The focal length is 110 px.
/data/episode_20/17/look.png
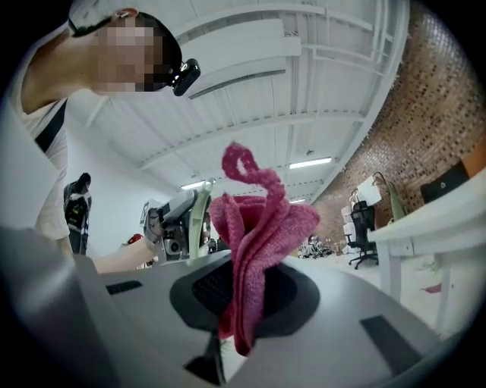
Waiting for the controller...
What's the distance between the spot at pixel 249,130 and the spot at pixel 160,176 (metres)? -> approx. 3.27 m
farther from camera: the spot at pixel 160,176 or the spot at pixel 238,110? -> the spot at pixel 160,176
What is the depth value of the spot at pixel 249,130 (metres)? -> approx. 2.04 m
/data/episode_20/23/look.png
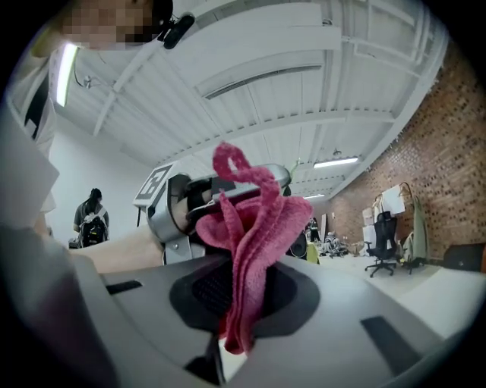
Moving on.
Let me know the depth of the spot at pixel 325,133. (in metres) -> approx. 1.99 m
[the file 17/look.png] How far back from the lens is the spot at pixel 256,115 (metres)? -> approx. 1.94 m
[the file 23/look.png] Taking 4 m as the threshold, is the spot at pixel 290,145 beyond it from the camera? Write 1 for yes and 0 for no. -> 0
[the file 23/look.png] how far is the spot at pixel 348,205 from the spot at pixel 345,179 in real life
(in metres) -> approx. 1.00 m
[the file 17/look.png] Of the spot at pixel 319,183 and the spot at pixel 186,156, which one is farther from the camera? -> the spot at pixel 319,183
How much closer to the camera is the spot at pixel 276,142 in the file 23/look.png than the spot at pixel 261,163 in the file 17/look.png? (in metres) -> 0.93 m
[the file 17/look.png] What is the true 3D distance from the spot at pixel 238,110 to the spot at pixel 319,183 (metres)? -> approx. 4.63 m
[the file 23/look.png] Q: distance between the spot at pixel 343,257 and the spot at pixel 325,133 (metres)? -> approx. 3.60 m
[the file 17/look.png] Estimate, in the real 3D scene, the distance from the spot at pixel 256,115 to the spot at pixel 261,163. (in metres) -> approx. 1.51 m
